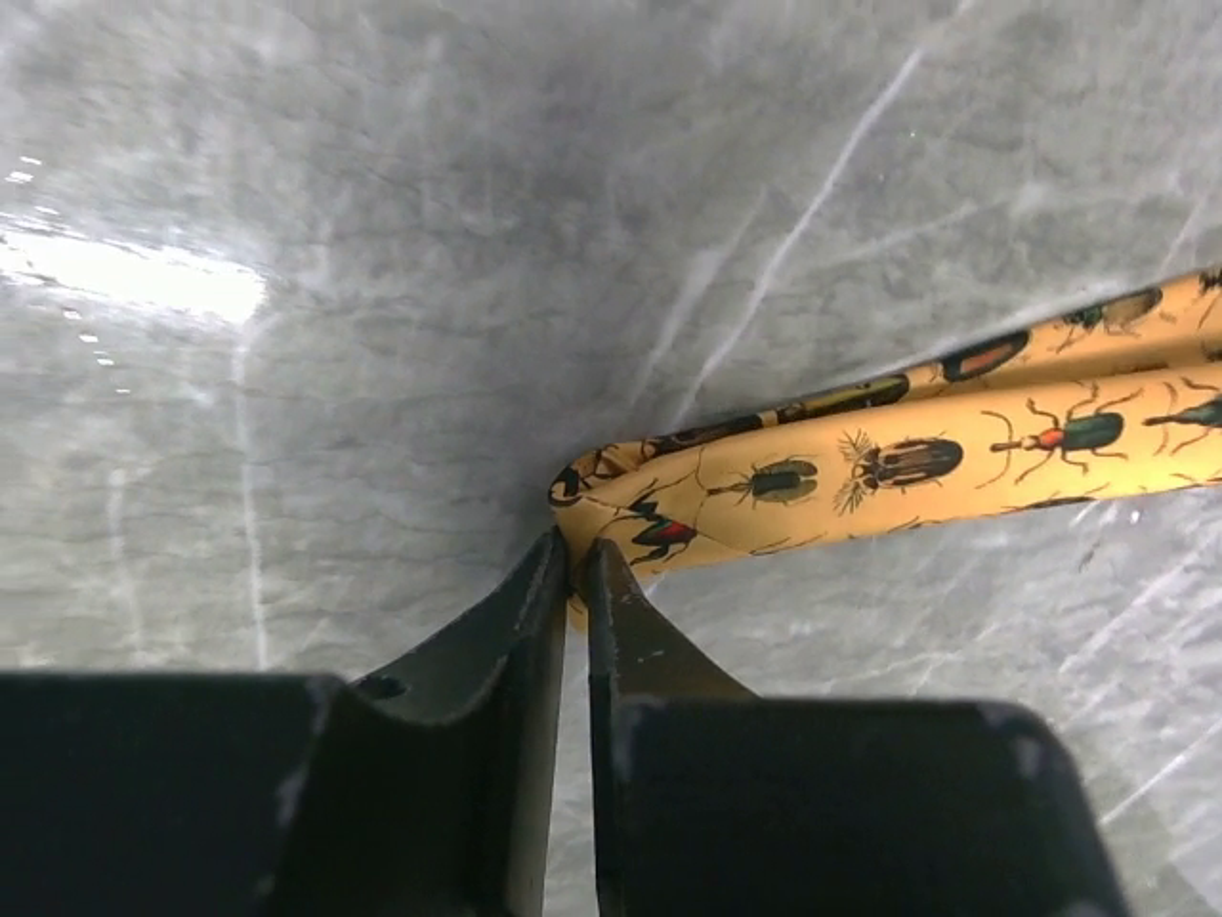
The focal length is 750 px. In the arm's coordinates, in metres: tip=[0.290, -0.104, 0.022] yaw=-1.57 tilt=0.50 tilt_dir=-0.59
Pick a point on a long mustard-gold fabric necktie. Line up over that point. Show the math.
Long mustard-gold fabric necktie: at (1093, 402)
Where the gripper would land: (563, 517)
Error right in the picture ≈ 0.113 m
Error up in the picture ≈ 0.022 m
Picture right, in the arm's axes = (cos(yaw), sin(yaw)) = (cos(-1.57), sin(-1.57)) = (0.001, -1.000)
Picture up, in the arm's axes = (-sin(yaw), cos(yaw)) = (1.000, 0.001)
Move = error right × picture right + error up × picture up = 0.113 × (0.001, -1.000) + 0.022 × (1.000, 0.001) = (0.022, -0.113) m
Goal = tip + move = (0.290, -0.104) + (0.022, -0.113) = (0.312, -0.217) m
Length of the move = √(0.022² + (-0.113)²) = 0.115 m
Lined up to begin with (within 0.02 m)? 0.115 ≥ 0.02, so no
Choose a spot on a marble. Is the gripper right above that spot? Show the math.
Marble: at (350, 262)
Where the gripper would land: (563, 517)
Error right in the picture ≈ -0.036 m
Error up in the picture ≈ 0.056 m
Picture right, in the arm's axes = (cos(yaw), sin(yaw)) = (cos(-1.57), sin(-1.57)) = (0.001, -1.000)
Picture up, in the arm's axes = (-sin(yaw), cos(yaw)) = (1.000, 0.001)
Move = error right × picture right + error up × picture up = -0.036 × (0.001, -1.000) + 0.056 × (1.000, 0.001) = (0.056, 0.036) m
Goal = tip + move = (0.290, -0.104) + (0.056, 0.036) = (0.346, -0.068) m
Length of the move = √(0.056² + 0.036²) = 0.067 m
Lined up (within 0.02 m)? 0.067 ≥ 0.02, so no
